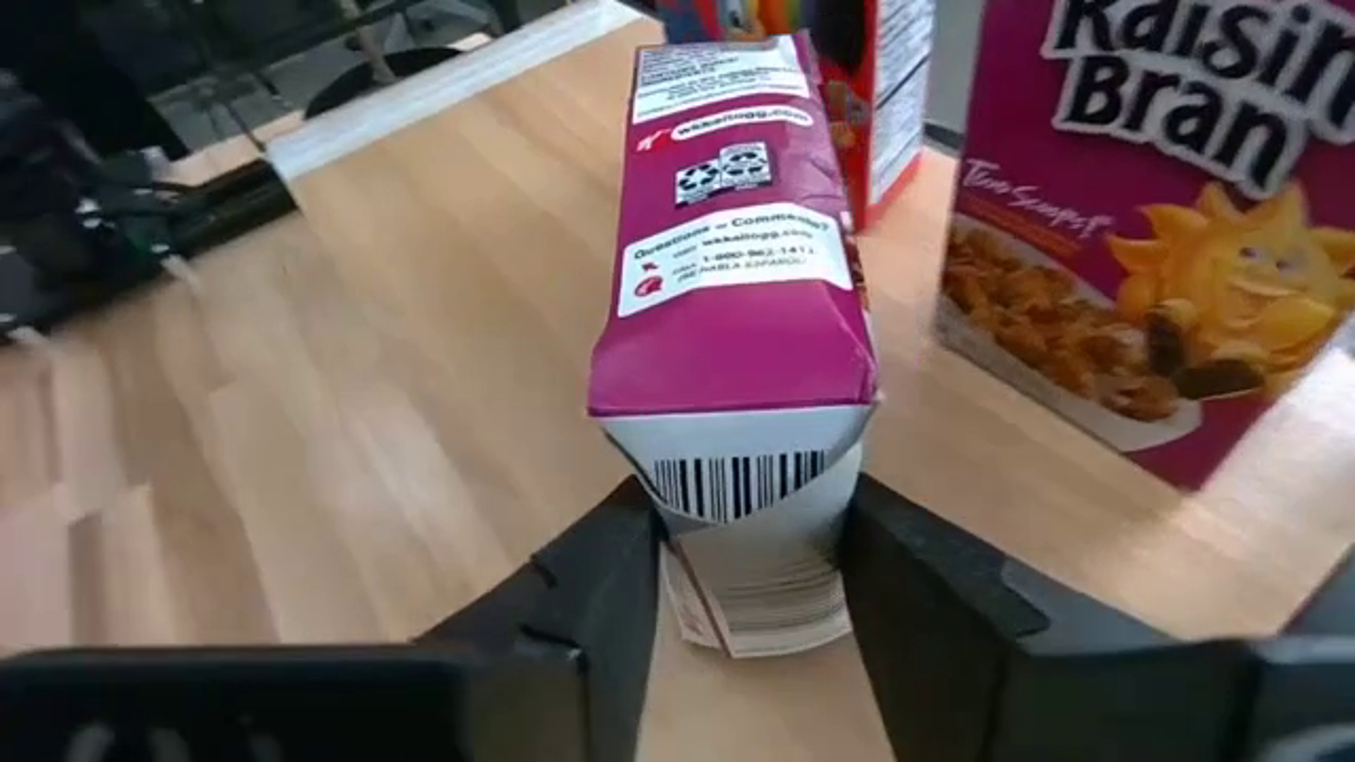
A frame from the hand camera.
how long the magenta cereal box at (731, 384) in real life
About 4.4 in.

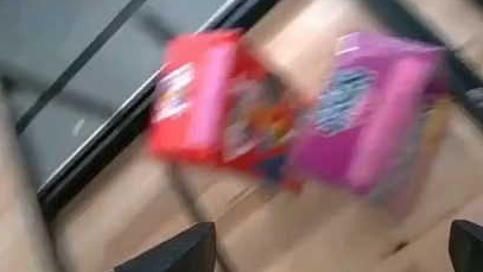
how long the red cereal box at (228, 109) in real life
About 3.7 in.

